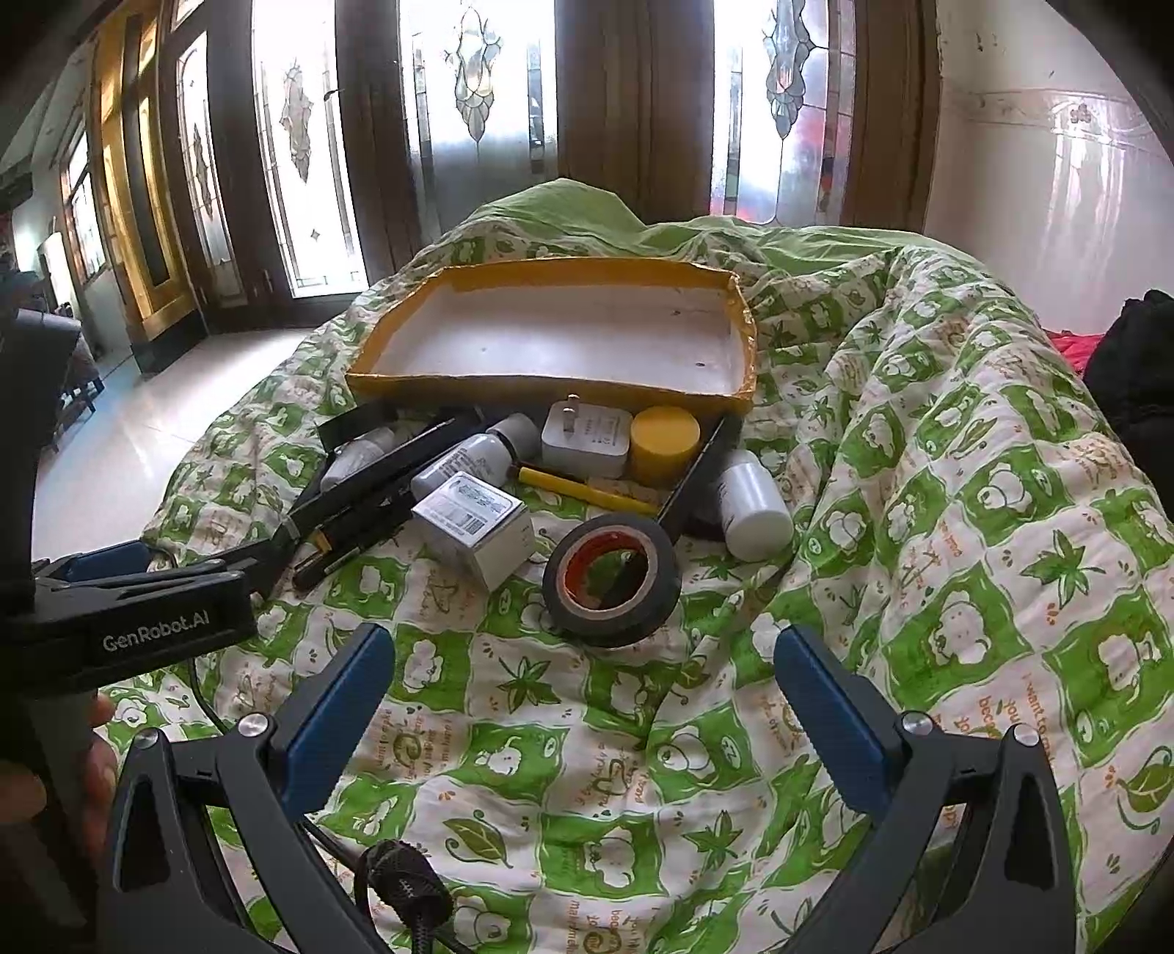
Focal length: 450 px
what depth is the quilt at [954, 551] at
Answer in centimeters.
11.1 cm

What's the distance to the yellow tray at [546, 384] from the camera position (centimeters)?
26.7 cm

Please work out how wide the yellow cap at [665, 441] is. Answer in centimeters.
3.8 cm

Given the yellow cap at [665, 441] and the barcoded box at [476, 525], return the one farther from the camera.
The yellow cap

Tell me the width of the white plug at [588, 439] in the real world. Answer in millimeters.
51 mm

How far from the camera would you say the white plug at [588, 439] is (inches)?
10.0 in

